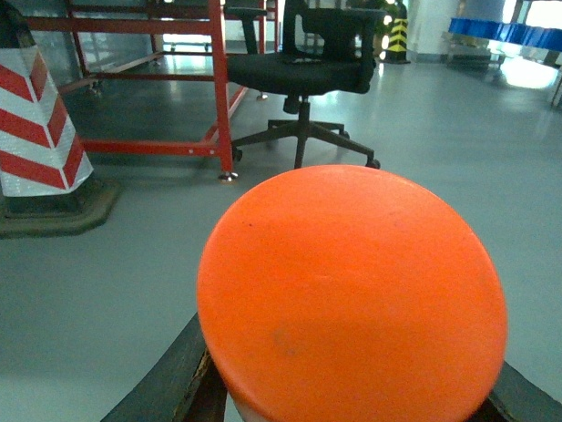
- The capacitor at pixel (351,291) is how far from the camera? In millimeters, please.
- 62 mm or so.
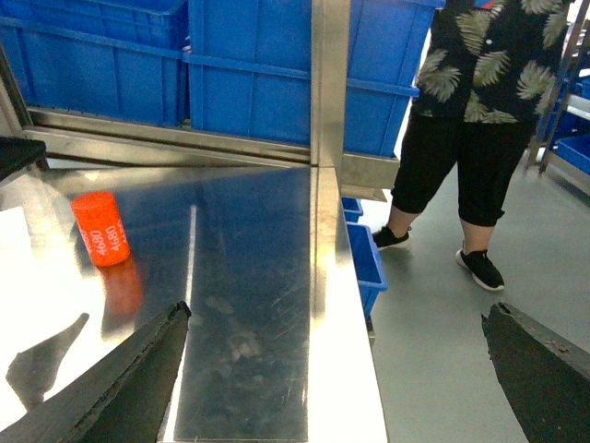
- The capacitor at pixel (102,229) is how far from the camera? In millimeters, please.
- 439 mm or so.
